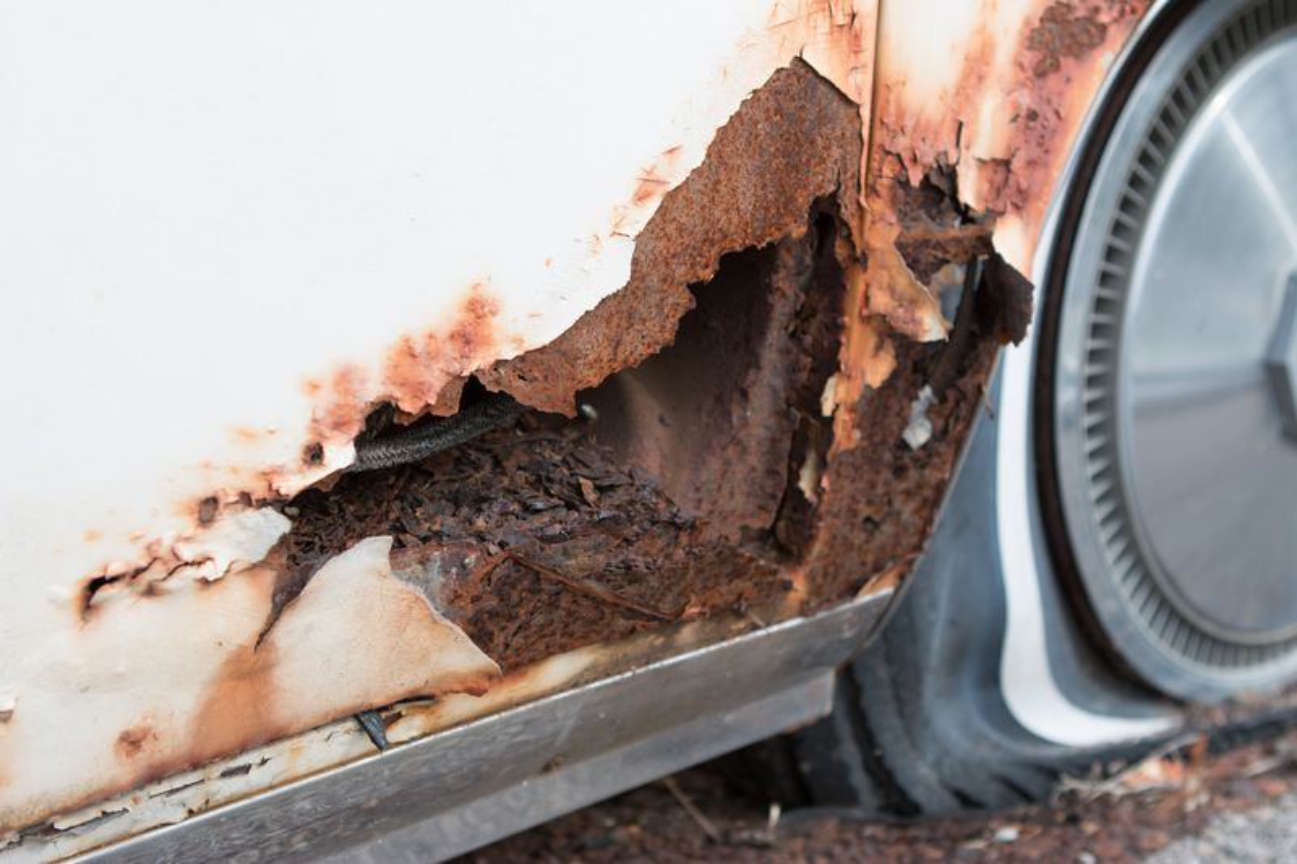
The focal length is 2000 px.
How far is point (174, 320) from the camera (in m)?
0.97
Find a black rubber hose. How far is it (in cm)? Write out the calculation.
Position in the image: (433, 435)
Endpoints: (346, 470), (519, 404)
Span in the image = √((519 − 346)² + (470 − 404)²) = 185 px
Actual span ≈ 10.5 cm
Distance from the camera = focal length × actual span ÷ span in the image = 2000 × 10.5 ÷ 185 = 113.5 cm
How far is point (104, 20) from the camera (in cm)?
92.9
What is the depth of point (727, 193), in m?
1.14
